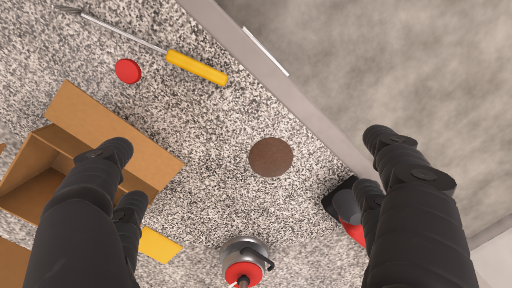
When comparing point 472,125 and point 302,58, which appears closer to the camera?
point 302,58

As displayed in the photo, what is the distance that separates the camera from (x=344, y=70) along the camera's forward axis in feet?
4.015

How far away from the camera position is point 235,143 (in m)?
0.376

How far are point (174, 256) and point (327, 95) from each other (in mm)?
1129

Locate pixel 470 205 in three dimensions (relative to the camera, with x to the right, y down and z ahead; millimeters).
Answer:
(1624, 466, 1654)

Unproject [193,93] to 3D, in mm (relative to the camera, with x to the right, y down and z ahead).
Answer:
(-97, -79, 340)

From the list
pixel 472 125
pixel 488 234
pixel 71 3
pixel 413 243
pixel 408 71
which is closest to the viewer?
pixel 413 243

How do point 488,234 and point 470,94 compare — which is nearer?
point 470,94

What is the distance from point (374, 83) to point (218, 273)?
1258mm

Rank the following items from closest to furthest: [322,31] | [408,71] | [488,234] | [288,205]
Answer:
[288,205] → [322,31] → [408,71] → [488,234]

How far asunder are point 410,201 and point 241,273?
0.449 m

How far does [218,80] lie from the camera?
316 millimetres

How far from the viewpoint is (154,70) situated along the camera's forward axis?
32.4 cm

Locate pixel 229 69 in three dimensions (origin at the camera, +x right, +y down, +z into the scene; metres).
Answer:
(-0.040, -0.112, 0.328)

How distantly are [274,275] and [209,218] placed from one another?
22.4 centimetres

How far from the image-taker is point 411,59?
1.214 m

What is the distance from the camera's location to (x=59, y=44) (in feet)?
1.003

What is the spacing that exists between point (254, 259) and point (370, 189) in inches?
14.50

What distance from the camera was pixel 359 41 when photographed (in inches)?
45.94

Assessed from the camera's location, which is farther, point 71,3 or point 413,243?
point 71,3

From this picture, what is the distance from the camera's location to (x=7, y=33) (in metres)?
0.298

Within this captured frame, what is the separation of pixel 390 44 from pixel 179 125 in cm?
128.6

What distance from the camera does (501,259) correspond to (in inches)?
62.57
